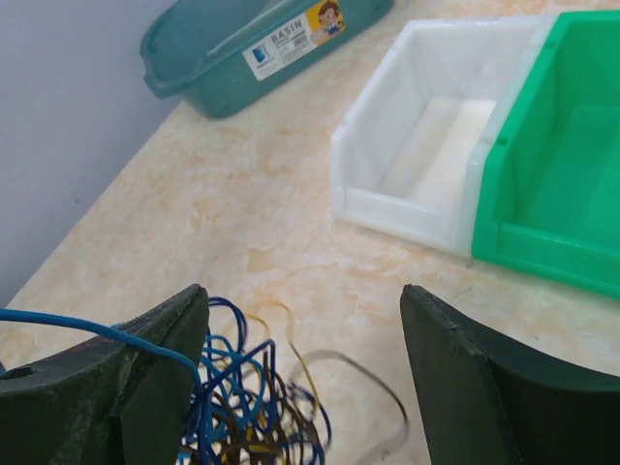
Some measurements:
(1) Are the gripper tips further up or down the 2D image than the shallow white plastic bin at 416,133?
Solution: down
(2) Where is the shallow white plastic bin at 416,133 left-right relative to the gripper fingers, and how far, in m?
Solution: right by 0.097m
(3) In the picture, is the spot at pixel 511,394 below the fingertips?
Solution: yes
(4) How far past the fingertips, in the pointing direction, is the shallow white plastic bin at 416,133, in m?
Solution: 0.248m
